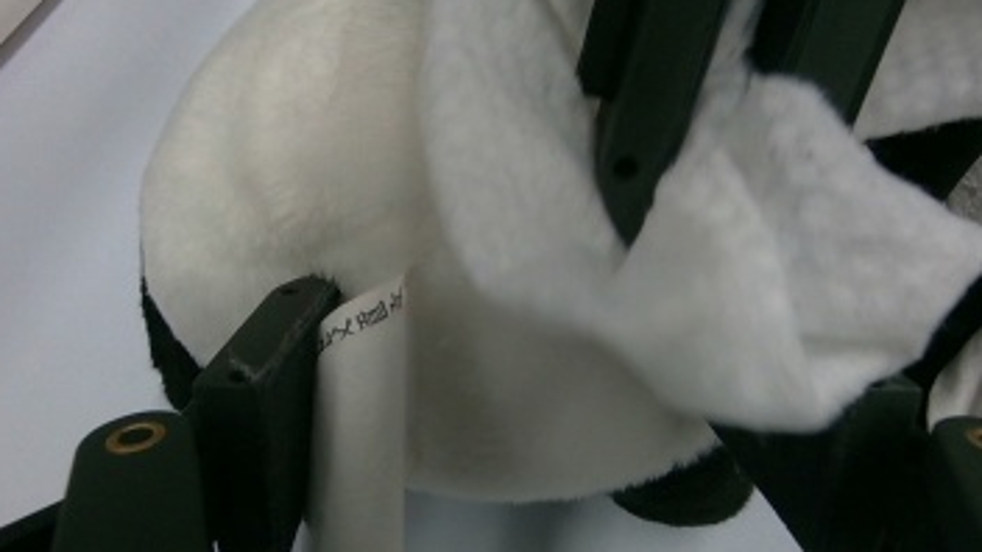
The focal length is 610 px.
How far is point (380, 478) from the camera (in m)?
0.077
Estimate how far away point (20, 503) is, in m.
0.185
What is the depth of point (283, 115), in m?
0.088
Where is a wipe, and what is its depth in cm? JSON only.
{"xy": [771, 246], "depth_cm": 6.6}
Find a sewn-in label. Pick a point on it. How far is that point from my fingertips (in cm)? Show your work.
Where the fingertips would meet: pixel (520, 313), depth ≈ 11.4 cm
Sewn-in label: pixel (358, 400), depth ≈ 7.7 cm
Forward = object depth - fingertip depth = 7.7 - 11.4 = -3.7 cm
Right of the fingertips ≈ -2.4 cm
Down from the fingertips ≈ 0.9 cm
Distance = √(forward² + right² + down²) = √((-3.7)² + (-2.4)² + 0.9²) = 4.5 cm
